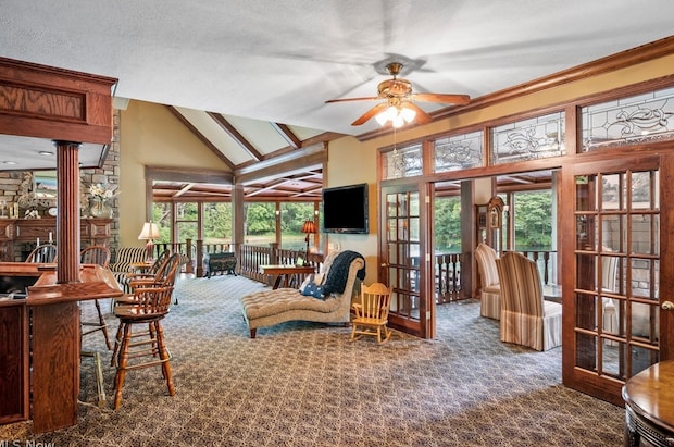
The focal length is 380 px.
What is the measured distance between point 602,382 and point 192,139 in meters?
9.63

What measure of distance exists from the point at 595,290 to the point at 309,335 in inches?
123

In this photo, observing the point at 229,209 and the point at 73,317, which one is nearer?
the point at 73,317

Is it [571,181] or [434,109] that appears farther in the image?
[434,109]

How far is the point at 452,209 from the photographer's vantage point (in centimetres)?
1081

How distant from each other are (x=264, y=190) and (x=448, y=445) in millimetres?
9996

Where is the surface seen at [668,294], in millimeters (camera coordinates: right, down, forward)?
(2400, 513, 2717)

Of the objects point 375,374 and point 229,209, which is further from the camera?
point 229,209

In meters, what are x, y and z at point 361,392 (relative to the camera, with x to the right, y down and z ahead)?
(0.21, 1.43, 3.18)

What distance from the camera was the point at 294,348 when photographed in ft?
14.1

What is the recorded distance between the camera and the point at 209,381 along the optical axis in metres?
3.40

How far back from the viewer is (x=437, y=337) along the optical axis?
471 centimetres

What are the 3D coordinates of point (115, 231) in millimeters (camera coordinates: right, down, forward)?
(-5052, 176, 8591)

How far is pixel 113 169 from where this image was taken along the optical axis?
861 cm

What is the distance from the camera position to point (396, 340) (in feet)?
15.1

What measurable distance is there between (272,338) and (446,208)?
25.0ft

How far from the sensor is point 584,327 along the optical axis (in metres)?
3.22

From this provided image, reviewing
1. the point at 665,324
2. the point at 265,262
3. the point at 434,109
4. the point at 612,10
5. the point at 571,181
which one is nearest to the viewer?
the point at 612,10

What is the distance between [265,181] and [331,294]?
526 cm

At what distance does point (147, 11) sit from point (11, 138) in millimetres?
1932

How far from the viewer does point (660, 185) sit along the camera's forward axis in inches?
108

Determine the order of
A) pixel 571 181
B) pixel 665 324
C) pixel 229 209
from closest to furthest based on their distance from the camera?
pixel 665 324, pixel 571 181, pixel 229 209

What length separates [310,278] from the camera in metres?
5.63
